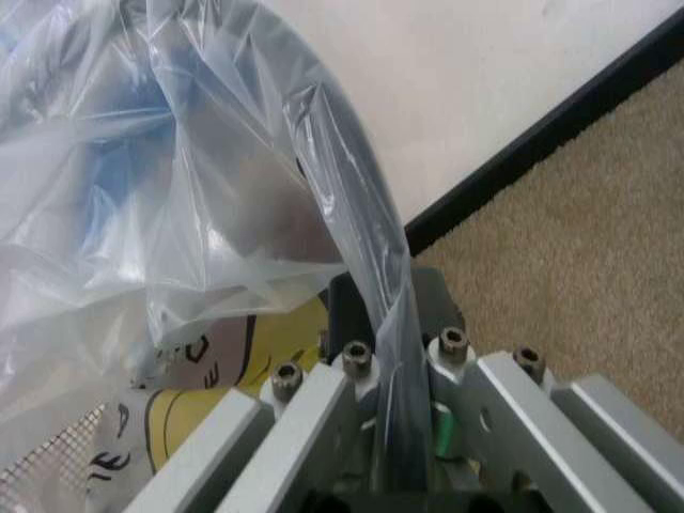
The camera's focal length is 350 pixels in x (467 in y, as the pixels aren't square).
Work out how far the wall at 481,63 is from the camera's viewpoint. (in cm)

Roughly 39.4 cm

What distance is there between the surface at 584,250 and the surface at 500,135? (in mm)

Roughly 145 mm

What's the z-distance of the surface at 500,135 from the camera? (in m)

Roughly 0.451 m

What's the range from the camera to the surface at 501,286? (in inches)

Roughly 17.5 in

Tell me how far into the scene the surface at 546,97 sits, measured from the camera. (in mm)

Roughly 432 mm

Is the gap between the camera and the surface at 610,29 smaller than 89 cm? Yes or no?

Yes

